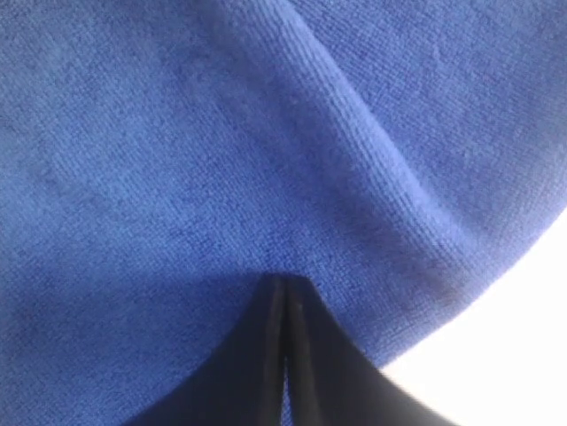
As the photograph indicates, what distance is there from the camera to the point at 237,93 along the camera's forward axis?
0.334 ft

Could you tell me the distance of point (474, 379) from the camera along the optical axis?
0.137 meters

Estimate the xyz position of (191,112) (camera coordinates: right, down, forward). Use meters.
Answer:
(-0.021, -0.019, 0.103)

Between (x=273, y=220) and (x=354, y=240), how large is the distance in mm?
21

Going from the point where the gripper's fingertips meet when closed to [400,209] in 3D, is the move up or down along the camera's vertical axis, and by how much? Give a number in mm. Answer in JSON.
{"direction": "up", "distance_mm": 30}

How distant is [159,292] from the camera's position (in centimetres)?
10.8

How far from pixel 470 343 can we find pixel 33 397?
4.80 inches

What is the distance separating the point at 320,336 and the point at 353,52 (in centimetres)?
6.3

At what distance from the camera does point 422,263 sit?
0.108 m

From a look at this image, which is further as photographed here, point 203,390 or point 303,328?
point 303,328

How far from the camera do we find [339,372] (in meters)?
0.073

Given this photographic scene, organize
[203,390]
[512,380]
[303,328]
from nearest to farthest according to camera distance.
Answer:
[203,390] → [303,328] → [512,380]

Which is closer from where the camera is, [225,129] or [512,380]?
[225,129]

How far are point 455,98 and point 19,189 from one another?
104 millimetres

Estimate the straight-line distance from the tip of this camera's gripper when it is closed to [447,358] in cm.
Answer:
5.5

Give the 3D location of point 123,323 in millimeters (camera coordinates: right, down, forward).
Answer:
(-39, 32, 108)

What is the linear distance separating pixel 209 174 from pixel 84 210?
0.030m

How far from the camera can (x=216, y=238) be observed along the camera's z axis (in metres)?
0.107

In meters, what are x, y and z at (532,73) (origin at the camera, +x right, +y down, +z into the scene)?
(0.060, -0.029, 0.107)

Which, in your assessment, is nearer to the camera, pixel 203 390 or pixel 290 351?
pixel 203 390

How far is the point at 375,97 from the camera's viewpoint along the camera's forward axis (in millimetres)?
104

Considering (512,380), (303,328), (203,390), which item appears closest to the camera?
(203,390)

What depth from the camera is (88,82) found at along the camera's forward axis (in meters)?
0.099

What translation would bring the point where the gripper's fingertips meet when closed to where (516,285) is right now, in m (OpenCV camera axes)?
(0.069, -0.006, 0.013)

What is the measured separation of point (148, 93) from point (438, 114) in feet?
0.226

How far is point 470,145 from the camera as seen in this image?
10.8 centimetres

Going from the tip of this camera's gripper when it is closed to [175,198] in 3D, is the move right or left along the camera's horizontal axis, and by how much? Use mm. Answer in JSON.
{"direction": "left", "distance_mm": 27}
